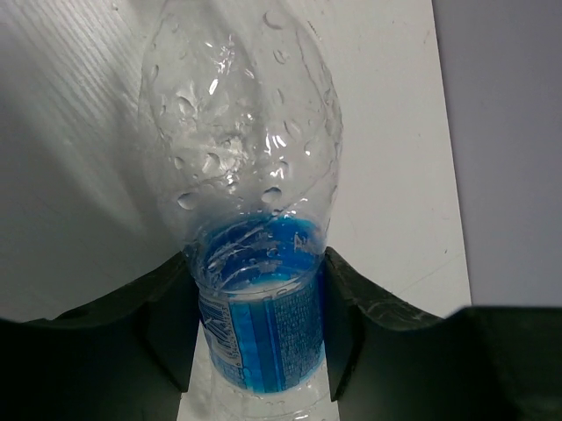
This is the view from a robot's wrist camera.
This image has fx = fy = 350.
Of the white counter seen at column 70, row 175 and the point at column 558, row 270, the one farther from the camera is the point at column 558, row 270.
